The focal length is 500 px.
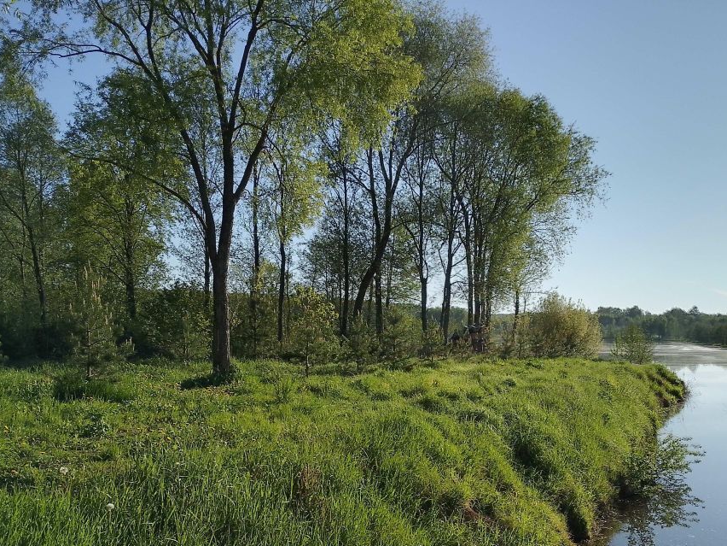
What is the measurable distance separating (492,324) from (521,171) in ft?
27.3

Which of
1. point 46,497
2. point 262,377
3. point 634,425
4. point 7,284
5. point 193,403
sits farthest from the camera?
point 7,284

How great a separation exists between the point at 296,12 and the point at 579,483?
11.5 meters

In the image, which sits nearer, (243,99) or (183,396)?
(183,396)

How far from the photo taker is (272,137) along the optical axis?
1297 cm

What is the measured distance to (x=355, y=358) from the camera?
14.5 metres

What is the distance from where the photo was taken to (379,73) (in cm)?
1147

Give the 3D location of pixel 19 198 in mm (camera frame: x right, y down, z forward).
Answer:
(-18663, -4041, 28482)

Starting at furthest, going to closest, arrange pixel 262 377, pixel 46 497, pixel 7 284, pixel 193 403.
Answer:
pixel 7 284, pixel 262 377, pixel 193 403, pixel 46 497

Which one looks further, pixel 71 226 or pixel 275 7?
pixel 71 226

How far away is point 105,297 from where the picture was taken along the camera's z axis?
21.8 m

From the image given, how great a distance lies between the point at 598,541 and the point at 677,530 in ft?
6.67

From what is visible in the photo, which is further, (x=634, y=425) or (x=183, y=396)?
(x=634, y=425)

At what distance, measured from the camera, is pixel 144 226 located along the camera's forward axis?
26.2 meters

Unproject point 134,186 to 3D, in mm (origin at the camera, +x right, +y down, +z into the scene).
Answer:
(-5579, -2111, 12640)

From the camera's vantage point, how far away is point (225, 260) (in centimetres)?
1158

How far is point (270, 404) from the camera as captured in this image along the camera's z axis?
8620mm

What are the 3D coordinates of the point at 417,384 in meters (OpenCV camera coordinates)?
(1.21, 2.46, 10.97)

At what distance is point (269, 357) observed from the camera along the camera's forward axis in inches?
693

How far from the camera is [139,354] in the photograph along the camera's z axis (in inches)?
734

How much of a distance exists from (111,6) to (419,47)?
43.4 ft

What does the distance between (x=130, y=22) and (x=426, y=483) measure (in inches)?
500

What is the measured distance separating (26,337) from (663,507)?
21257 millimetres
